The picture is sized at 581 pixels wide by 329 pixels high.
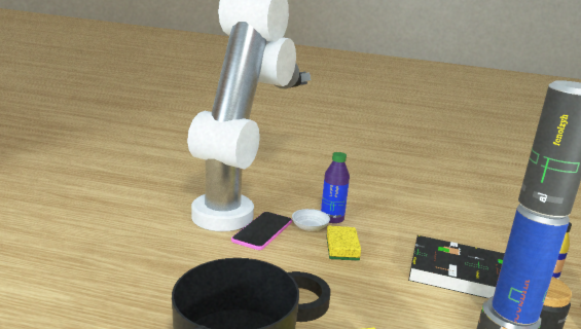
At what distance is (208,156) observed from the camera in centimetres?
98.8

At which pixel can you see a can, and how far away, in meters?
(528, 266), 0.509 meters

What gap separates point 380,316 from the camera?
78.7cm

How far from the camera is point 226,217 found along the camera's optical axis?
100.3cm

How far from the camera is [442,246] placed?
37.81 inches

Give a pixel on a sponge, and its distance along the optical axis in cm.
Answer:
(342, 243), 95.0 cm

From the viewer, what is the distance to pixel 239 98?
97.5 centimetres

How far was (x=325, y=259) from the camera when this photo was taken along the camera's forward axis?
93.9cm

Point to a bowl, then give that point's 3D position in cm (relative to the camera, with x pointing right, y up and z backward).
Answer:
(311,219), at (4.6, -12.1, -108.0)

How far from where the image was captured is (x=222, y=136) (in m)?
0.955
